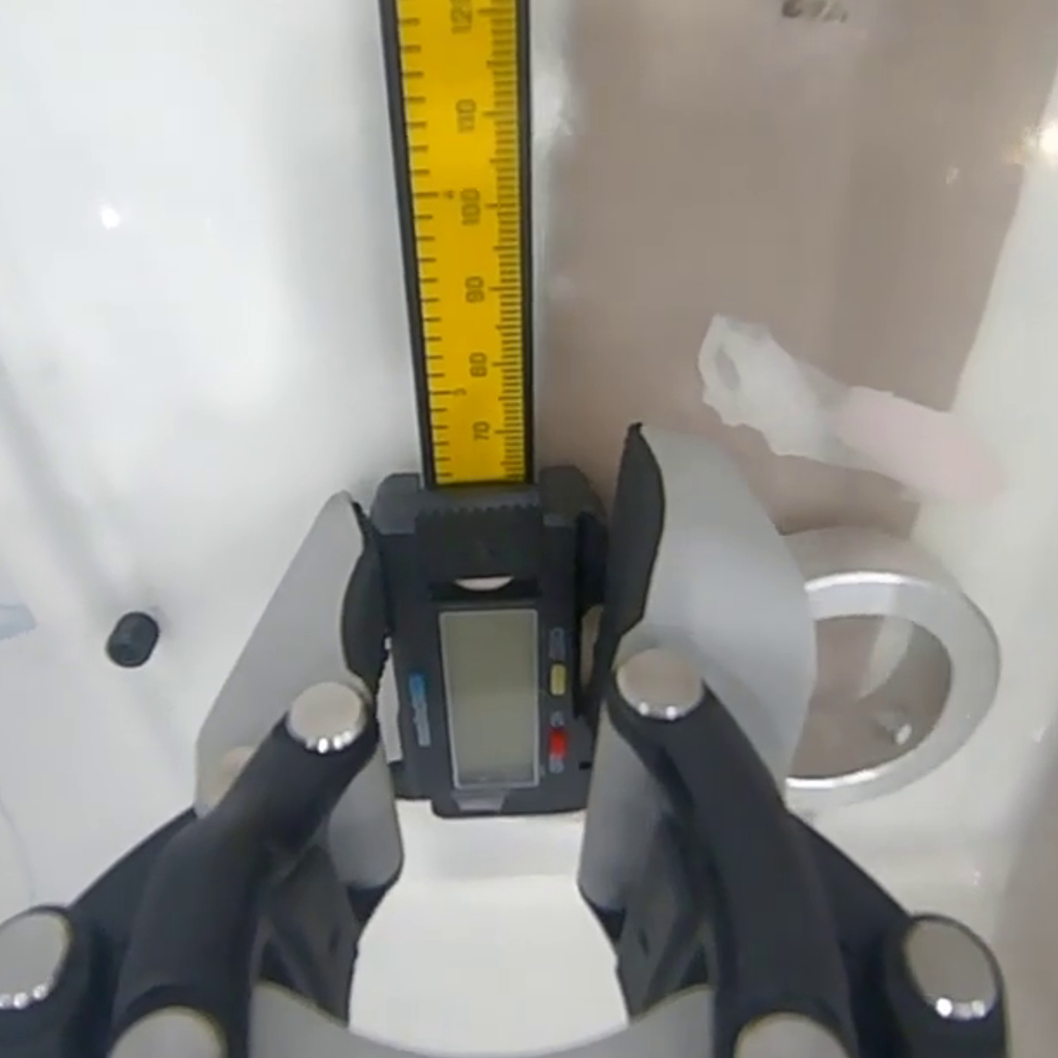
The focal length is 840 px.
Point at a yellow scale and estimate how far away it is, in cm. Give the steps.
Location: (444, 68)
Opposite edges: (390, 62), (521, 53)
Span in pixels = sqrt((521 - 390)**2 + (62 - 53)**2) = 131 px
Physical span ~ 1.4 cm
Depth = focal length * physical span / span in pixels = 840 * 1.4 / 131 = 9.0 cm
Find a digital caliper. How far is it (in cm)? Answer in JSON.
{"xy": [486, 673], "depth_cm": 12.0}
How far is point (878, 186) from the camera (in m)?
0.101
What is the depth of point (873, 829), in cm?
17.2
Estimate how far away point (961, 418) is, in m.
0.118
